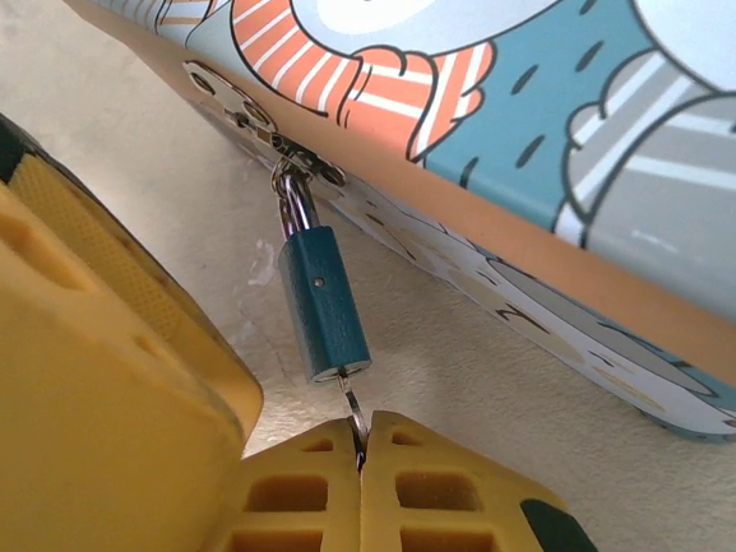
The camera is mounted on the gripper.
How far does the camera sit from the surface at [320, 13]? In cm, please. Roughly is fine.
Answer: 7 centimeters
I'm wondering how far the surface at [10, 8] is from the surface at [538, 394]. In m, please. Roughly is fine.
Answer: 0.39 meters
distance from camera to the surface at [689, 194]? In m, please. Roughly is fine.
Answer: 0.04 meters
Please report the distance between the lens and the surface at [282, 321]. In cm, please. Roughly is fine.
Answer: 13 centimeters
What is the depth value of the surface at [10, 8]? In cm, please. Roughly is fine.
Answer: 31 centimeters
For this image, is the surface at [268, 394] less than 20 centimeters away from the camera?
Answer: Yes
